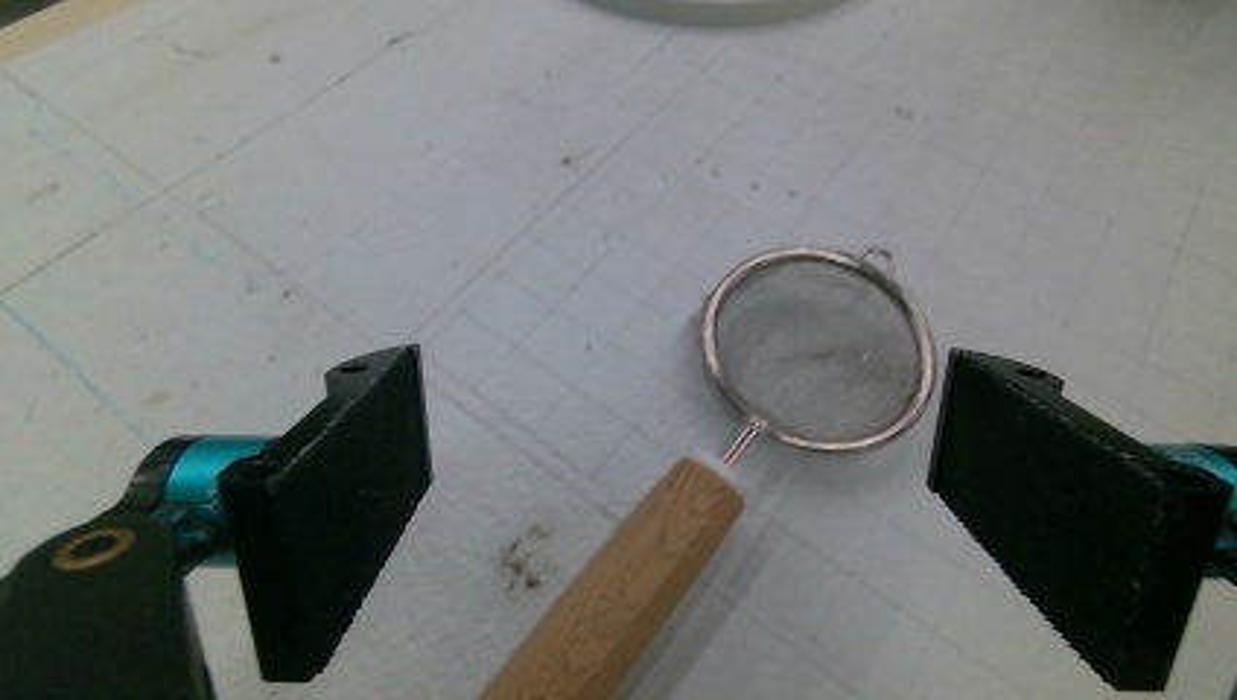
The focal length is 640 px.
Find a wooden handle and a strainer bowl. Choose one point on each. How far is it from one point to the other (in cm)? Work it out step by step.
Wooden handle: at (628, 581), depth ≈ 15.0 cm
Strainer bowl: at (818, 351), depth ≈ 20.8 cm
Gap across the image ≈ 8.3 cm
Depth gap = 20.8 − 15.0 = 5.8 cm
Distance = √(gap across the image² + depth gap²) = √(8.3² + 5.8²) = 10.1 cm
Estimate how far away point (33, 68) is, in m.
0.285
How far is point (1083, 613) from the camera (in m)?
0.072
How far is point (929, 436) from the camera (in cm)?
19.2
